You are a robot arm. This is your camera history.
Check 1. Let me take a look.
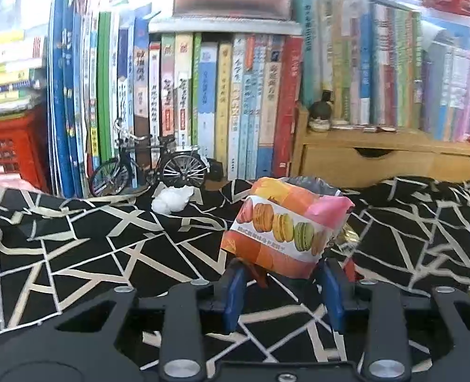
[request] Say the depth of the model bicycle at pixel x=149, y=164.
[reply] Estimated at 19.9 inches.
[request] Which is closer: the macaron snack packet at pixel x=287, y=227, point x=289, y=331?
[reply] Closer: the macaron snack packet at pixel x=287, y=227
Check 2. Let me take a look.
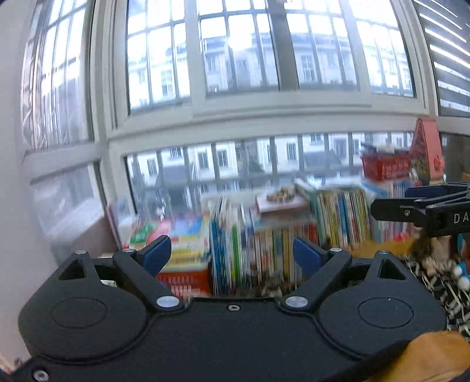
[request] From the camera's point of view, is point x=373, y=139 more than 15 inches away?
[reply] yep
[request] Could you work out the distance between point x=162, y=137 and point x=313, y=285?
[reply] I'd say 32.1 inches.
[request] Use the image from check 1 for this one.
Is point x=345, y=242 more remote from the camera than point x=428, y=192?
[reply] nope
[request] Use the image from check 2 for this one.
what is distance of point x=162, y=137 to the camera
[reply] About 31.2 inches.
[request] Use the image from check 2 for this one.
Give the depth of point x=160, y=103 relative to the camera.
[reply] 33.1 inches.
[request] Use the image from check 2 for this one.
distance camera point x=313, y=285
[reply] 2.6 inches, roughly.
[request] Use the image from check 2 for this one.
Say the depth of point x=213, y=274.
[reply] The depth is 26.5 inches.
